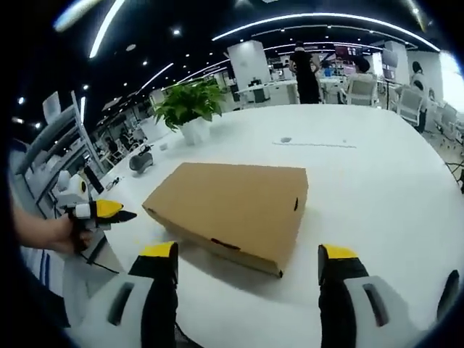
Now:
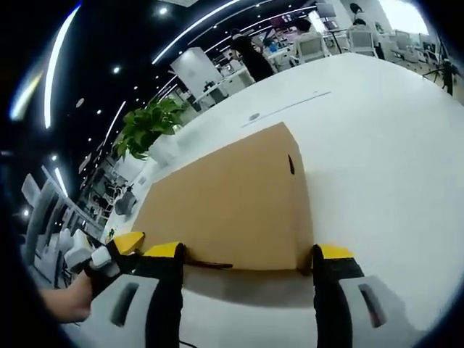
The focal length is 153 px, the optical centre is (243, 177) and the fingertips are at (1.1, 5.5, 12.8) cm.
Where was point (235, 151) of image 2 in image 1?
[257, 174]
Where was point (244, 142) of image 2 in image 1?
[268, 170]
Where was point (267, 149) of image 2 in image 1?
[285, 185]
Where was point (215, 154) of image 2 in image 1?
[240, 168]
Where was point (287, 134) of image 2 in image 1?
[303, 179]
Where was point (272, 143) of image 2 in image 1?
[289, 183]
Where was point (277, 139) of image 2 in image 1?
[294, 181]
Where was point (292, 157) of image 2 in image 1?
[299, 199]
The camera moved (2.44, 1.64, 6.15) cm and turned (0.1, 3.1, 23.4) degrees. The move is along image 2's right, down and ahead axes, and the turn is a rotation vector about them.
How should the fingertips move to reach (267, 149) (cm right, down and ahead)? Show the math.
Match in image 1: (285, 185)
Lens distortion: small
Without the rotation = (285, 185) rotated by (-0.1, -3.1, -23.4) degrees = (276, 170)
Parallax in y = 170 - 149 = 21 px
Pixels from centre = 170 - 177 = -7 px
Depth = (focal length · move down - pixels from centre · move ahead) / parallax = (153 · 1.64 - (-7) · 6.15) / 21 = (250.92 - (-43.05)) / 21 = 293.97 / 21 = 14.0 cm
Right of the camera = (x - centre x) · depth / focal length = (267 - 243) · 14.0 / 153 = 2.2 cm
Down from the camera = (y - centre y) · depth / focal length = (149 - 177) · 14.0 / 153 = -2.6 cm
Offset = (right, down, depth) - fingertips = (2.2, -2.6, 14.0) - (1.1, 5.5, 12.8) = (1.1, -8.1, 1.2) cm
If I closed now, would that point be between the fingertips? no
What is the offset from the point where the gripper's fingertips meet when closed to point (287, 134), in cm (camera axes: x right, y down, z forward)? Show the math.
Match in image 1: (303, 179)
Lens distortion: small
Without the rotation = (303, 179) rotated by (-0.1, -3.1, -23.4) degrees = (290, 157)
Parallax in y = 157 - 134 = 23 px
Pixels from centre = 157 - 177 = -20 px
Depth = (focal length · move down - pixels from centre · move ahead) / parallax = (153 · 1.64 - (-20) · 6.15) / 23 = (250.92 - (-123)) / 23 = 373.92 / 23 = 16.3 cm
Right of the camera ≈ 4.9 cm
Down from the camera ≈ -4.8 cm
Offset = (right, down, depth) - fingertips = (4.9, -4.8, 16.3) - (1.1, 5.5, 12.8) = (3.8, -10.3, 3.5) cm
If I closed now, would that point be between the fingertips? no
